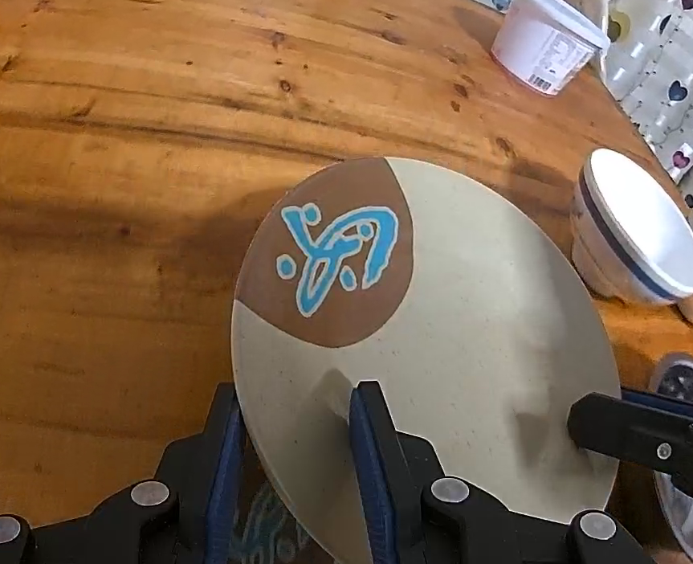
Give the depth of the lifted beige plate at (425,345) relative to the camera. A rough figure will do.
Roughly 15 cm from the viewpoint.
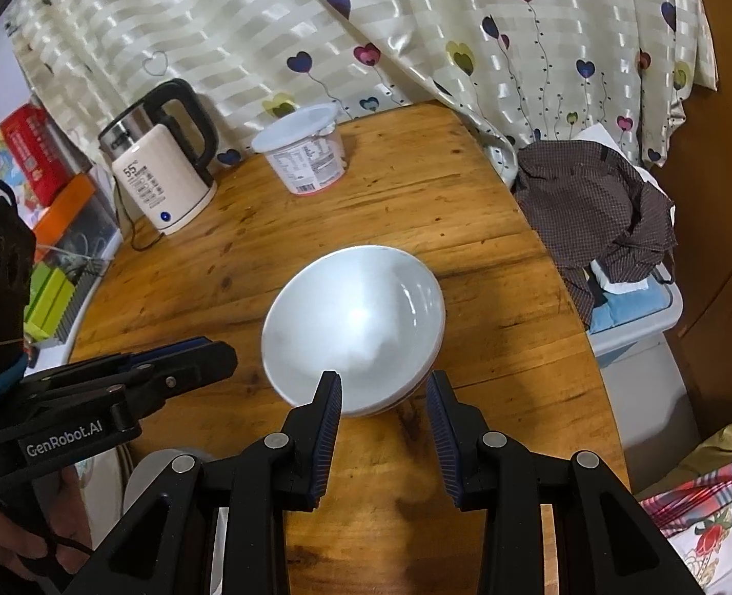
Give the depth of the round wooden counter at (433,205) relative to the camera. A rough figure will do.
Roughly 31 cm from the viewpoint.
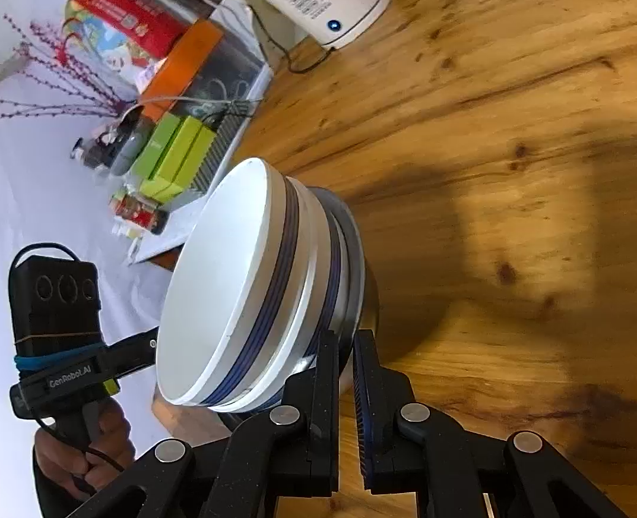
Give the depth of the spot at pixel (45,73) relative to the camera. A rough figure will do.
Roughly 83 cm from the viewpoint.
